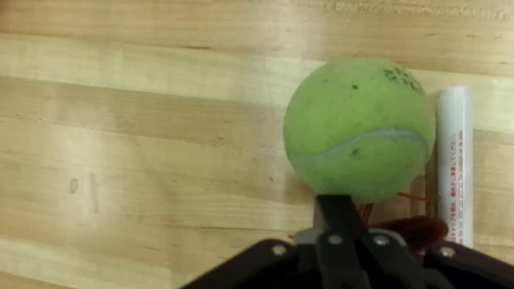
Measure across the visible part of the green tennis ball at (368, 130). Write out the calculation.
Actual span ≈ 5.7 cm
Endpoints: (283, 130), (434, 130)
Span in pixels = 434 − 283 = 151 px
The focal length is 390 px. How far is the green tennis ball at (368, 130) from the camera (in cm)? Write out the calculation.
Depth = focal length × actual span ÷ span in pixels = 390 × 5.7 ÷ 151 = 14.7 cm
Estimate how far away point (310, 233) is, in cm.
14.7
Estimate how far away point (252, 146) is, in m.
0.221
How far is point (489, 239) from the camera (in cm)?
20.1
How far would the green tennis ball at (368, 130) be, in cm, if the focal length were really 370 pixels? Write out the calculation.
Depth = focal length × actual span ÷ span in pixels = 370 × 5.7 ÷ 151 = 14.0 cm
